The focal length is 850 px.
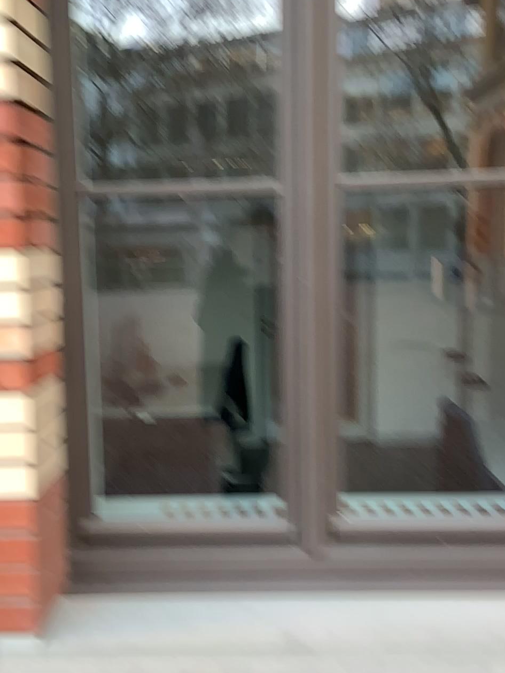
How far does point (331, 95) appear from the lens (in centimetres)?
181

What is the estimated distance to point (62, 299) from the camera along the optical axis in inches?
66.2

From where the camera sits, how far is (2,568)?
1.69 m

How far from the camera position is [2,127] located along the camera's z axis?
164 cm

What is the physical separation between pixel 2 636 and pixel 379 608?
2.54 feet

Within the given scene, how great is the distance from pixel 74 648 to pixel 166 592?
0.25 m

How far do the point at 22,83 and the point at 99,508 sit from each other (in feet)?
3.11

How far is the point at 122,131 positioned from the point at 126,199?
0.49ft

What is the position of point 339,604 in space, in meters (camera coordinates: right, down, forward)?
(0.18, 0.57, 1.80)

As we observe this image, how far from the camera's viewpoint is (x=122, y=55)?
1864 millimetres

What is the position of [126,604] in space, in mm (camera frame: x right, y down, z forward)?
(-271, 577, 1824)

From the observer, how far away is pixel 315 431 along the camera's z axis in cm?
186

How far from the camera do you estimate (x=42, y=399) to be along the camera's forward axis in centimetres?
167

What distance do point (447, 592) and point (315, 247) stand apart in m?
0.80

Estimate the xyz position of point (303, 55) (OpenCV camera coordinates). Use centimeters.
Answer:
(11, -60, 180)

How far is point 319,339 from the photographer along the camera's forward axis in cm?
185

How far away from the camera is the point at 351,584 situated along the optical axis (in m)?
1.87
